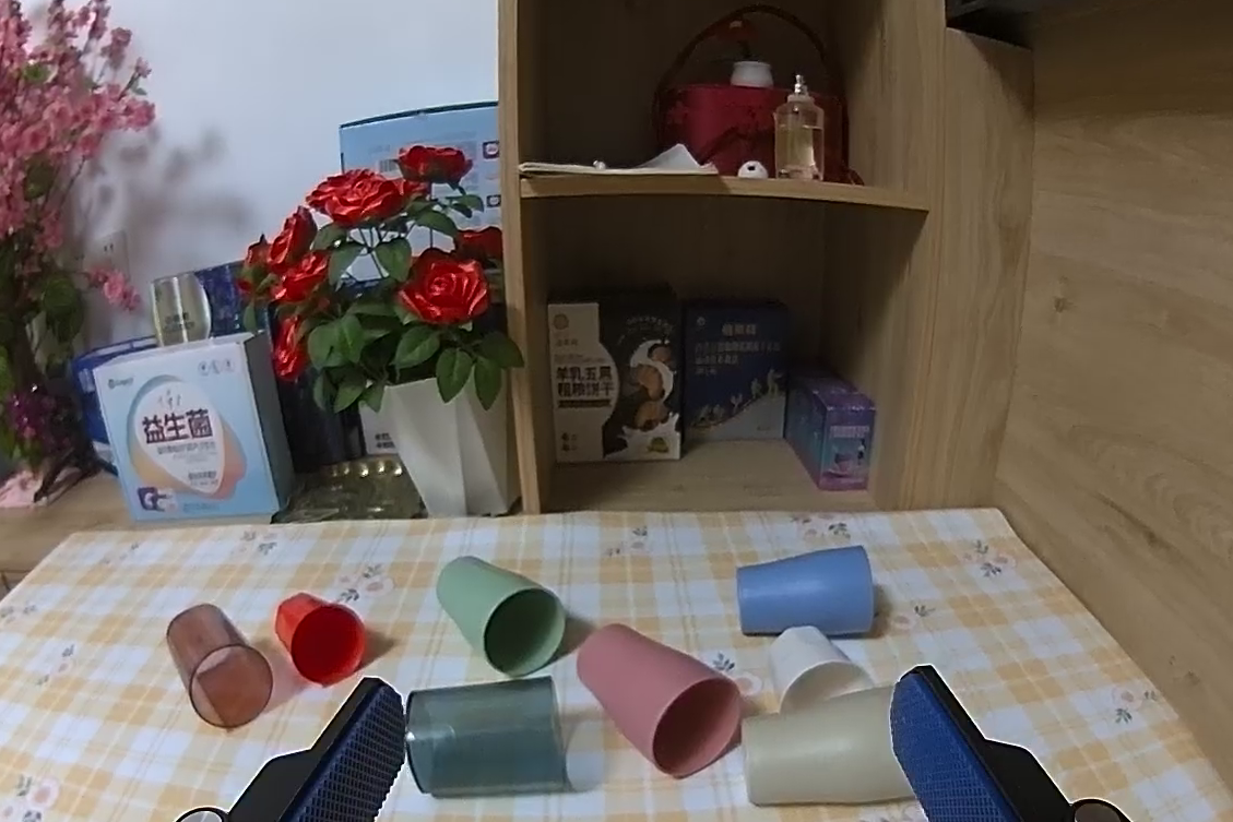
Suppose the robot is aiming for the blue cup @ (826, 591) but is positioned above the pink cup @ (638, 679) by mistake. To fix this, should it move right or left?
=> Right.
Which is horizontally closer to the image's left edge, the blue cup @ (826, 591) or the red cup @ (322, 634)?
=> The red cup.
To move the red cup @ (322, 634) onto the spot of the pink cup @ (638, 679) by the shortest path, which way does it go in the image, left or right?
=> Right.
